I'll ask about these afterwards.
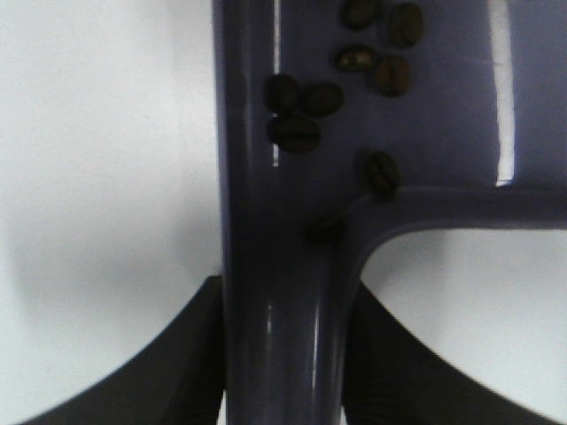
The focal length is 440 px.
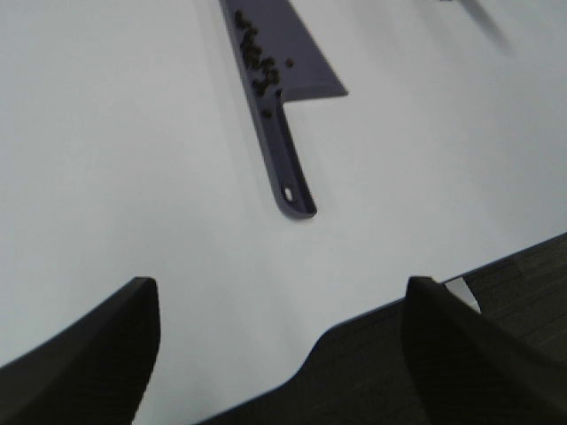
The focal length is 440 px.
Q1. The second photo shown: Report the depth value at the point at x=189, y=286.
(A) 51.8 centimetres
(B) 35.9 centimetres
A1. B

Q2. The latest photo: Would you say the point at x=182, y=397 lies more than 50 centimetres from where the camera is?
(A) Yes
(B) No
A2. B

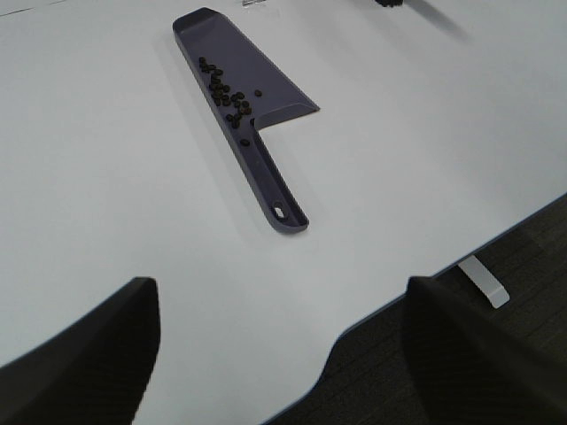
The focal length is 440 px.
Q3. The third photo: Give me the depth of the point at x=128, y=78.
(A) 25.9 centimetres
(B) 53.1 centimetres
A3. B

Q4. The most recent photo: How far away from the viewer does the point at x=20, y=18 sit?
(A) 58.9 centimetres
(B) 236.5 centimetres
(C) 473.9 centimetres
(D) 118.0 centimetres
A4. A

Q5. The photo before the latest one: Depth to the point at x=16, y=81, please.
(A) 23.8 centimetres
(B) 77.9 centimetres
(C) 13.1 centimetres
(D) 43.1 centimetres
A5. D

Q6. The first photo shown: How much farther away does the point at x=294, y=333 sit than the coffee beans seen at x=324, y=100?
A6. 2.2 centimetres

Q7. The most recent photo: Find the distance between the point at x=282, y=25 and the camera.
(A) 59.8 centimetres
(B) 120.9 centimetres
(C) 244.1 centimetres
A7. A

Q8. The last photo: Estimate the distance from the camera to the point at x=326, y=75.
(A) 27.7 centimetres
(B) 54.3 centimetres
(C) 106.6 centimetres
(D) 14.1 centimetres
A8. B

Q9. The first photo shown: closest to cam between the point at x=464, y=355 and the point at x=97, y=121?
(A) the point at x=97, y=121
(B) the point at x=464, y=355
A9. A

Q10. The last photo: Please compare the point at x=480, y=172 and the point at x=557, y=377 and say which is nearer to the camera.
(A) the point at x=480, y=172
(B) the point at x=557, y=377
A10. B

